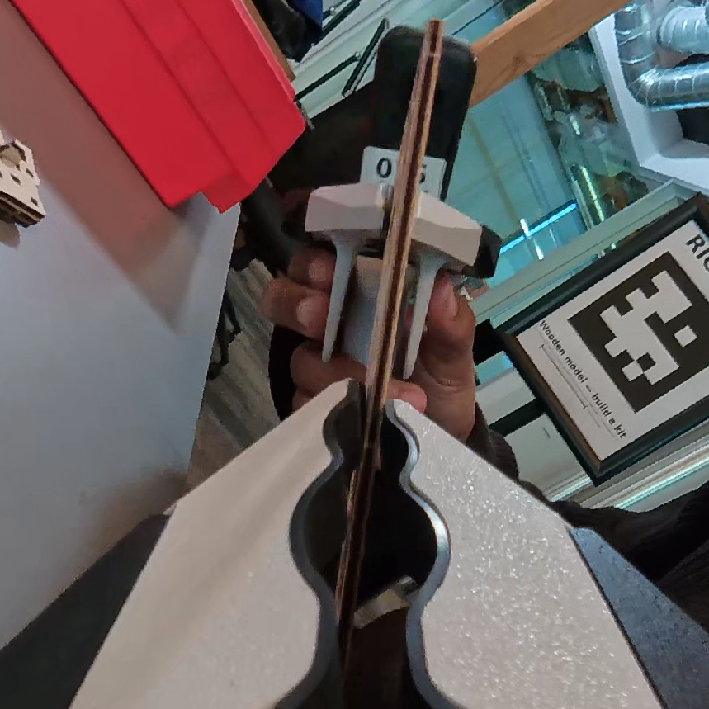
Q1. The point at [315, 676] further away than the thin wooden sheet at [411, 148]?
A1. nope

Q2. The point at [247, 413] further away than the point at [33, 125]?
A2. yep

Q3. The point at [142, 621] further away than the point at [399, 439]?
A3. nope

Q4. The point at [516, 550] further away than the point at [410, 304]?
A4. nope

